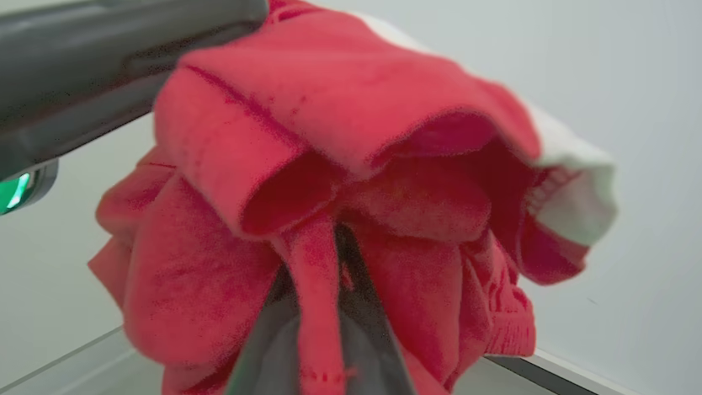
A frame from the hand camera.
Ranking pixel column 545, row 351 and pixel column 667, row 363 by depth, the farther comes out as pixel column 545, row 351.
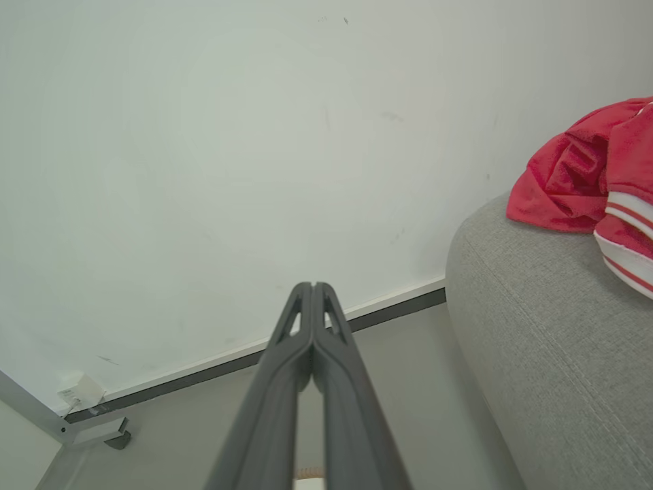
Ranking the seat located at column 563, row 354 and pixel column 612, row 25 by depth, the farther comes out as pixel column 612, row 25.
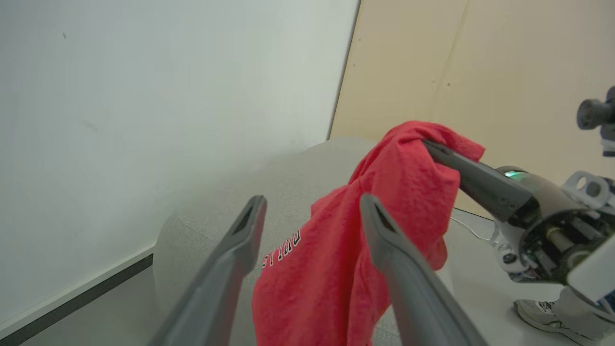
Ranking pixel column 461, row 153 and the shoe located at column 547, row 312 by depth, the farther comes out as the shoe located at column 547, row 312.
